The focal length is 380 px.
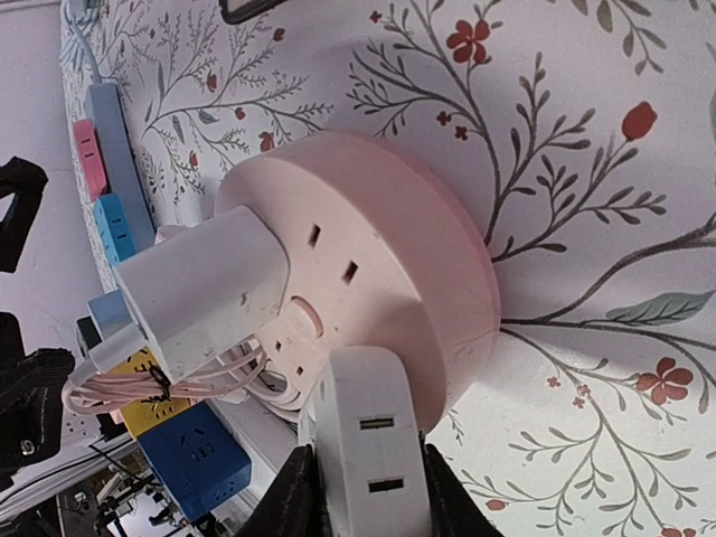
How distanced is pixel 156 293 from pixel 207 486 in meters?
0.184

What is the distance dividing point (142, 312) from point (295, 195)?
4.9 cm

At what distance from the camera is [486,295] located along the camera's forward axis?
9.4 cm

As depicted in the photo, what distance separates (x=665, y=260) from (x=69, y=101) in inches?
28.94

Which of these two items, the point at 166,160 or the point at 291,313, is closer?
the point at 291,313

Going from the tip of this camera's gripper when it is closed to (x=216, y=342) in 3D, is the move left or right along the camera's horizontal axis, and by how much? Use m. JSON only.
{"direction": "left", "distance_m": 0.043}

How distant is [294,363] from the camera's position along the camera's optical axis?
5.05 inches

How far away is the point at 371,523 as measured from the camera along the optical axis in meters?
0.060

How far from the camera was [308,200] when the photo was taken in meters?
0.089

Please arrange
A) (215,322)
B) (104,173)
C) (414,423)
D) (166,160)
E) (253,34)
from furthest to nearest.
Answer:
(104,173) > (166,160) > (253,34) > (215,322) > (414,423)

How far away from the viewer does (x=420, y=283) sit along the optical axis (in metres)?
0.080

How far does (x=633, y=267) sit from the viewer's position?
0.255 feet

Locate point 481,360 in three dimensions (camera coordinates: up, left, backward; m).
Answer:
(-0.026, -0.034, -0.101)

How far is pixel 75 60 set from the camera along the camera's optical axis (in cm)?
35.5

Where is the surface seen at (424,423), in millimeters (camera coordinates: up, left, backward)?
(-43, -18, -97)

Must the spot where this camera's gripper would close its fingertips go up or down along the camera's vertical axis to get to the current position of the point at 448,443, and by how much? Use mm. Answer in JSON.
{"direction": "down", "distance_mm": 20}

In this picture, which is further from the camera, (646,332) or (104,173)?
(104,173)

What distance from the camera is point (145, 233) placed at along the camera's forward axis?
278 millimetres

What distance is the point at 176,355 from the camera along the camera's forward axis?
0.094m

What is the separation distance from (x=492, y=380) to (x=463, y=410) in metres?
0.020

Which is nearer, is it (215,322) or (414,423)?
(414,423)

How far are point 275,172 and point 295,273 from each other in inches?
1.11

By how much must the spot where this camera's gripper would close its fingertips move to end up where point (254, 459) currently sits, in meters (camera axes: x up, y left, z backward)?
(-0.074, 0.070, -0.128)

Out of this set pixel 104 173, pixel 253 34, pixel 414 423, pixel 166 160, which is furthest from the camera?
pixel 104 173

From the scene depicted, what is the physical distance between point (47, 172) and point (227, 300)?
758 mm

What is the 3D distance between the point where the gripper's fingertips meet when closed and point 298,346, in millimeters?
43

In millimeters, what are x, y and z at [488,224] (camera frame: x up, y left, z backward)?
(12, -36, -102)
